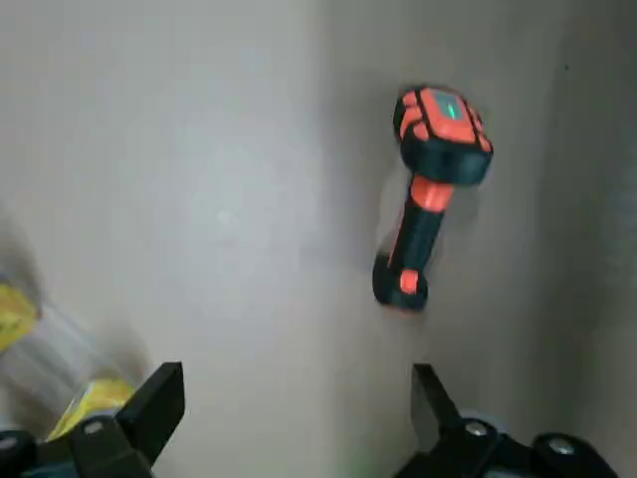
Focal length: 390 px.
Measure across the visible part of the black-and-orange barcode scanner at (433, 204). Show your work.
Actual size: about 19.7 cm
Opposite edges: (420, 309), (449, 89)
Size in pixels = sqrt((449 - 420)^2 + (309 - 89)^2) = 222 px
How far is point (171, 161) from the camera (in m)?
0.378
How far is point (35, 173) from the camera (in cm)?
38.4
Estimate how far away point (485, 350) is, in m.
0.460
